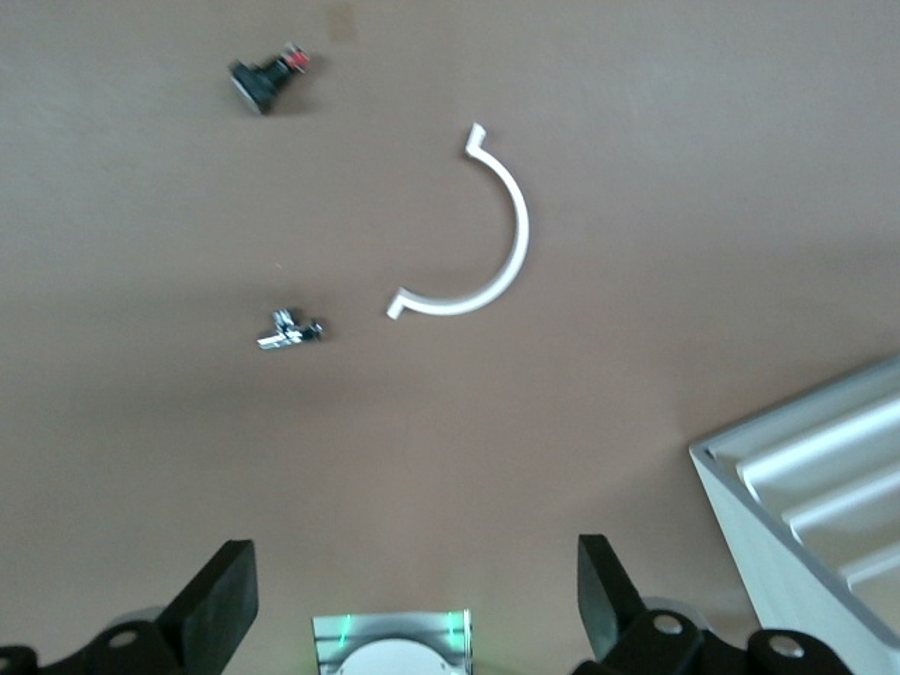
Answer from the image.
Give the along-axis distance from the fingertip plane to the white curved strip. Use inches.
14.8 in

Across and up/down, how far is the white curved strip from where the TCP is pointing? Use inches.
left: 1.5 in; up: 2.8 in

